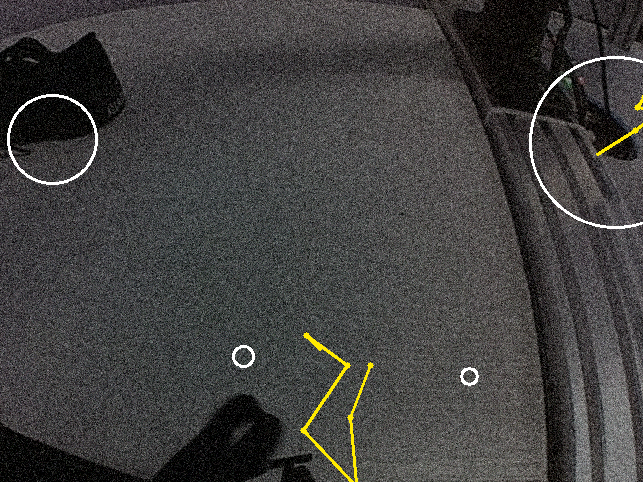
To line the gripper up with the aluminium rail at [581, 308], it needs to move 0.163 m right.
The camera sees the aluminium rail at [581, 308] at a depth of 0.162 m.
